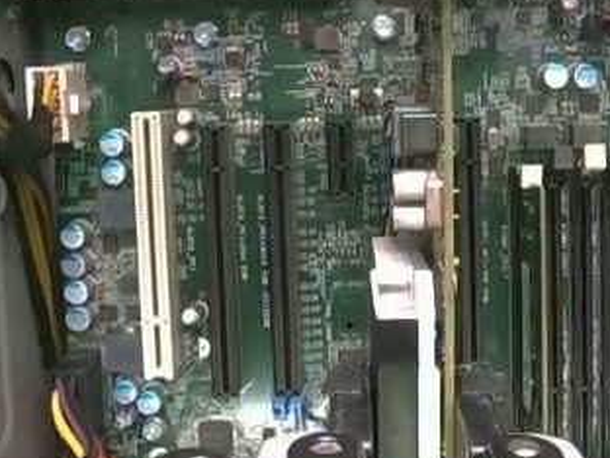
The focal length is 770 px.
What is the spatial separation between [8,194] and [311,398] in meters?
0.117

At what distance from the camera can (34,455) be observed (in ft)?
0.848

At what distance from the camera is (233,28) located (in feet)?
0.821

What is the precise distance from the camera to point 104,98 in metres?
0.255

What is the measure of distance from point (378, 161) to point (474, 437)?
0.145m

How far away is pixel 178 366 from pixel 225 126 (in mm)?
81

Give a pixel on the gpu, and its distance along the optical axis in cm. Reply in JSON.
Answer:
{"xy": [421, 321], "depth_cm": 13.1}

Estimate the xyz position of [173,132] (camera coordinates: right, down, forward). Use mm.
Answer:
(-43, -32, 255)

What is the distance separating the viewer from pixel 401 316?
132mm

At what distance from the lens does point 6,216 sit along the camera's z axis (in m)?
0.240

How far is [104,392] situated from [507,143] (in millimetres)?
158

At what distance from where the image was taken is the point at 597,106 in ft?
0.808

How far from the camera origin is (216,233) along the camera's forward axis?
25.6 centimetres

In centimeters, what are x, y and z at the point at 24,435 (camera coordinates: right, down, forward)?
(-8.7, 6.3, 25.3)

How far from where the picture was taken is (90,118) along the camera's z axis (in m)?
0.256

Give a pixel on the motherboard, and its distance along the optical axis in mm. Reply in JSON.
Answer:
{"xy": [331, 65], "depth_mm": 250}
